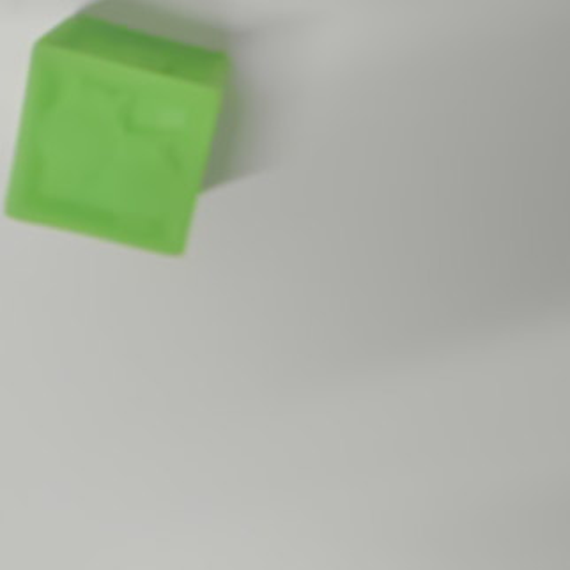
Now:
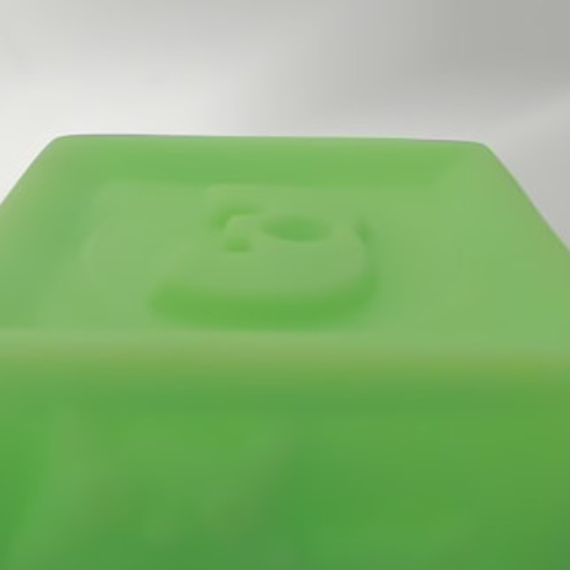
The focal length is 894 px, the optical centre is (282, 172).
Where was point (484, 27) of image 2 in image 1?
[363, 38]
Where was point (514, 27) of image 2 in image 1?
[385, 41]
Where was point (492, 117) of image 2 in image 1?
[362, 104]
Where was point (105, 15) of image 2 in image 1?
out of view
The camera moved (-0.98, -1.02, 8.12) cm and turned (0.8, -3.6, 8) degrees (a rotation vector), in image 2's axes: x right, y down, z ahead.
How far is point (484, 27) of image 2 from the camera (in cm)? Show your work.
In image 1: (363, 38)
Lens distortion: small
Corrected for the turn = (363, 38) rotated by (-0.8, 3.6, -8) degrees = (401, 36)
Parallax in x = 401 − 484 = -83 px
Pixels from centre = 401 − 282 = 119 px
Depth = (focal length × move right − pixels from centre × move ahead) / parallax = (894 × (-0.98) − 119 × 8.12) / (-83) = (-876.12 − 966.28) / (-83) = -1842.4 / (-83) = 22.2 cm
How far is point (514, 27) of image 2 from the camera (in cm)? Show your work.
In image 1: (385, 41)
Lens distortion: small
Corrected for the turn = (385, 41) rotated by (-0.8, 3.6, -8) degrees = (423, 36)
Parallax in x = 423 − 514 = -91 px
Pixels from centre = 423 − 282 = 141 px
Depth = (focal length × move right − pixels from centre × move ahead) / parallax = (894 × (-0.98) − 141 × 8.12) / (-91) = (-876.12 − 1144.92) / (-91) = -2021.04 / (-91) = 22.2 cm
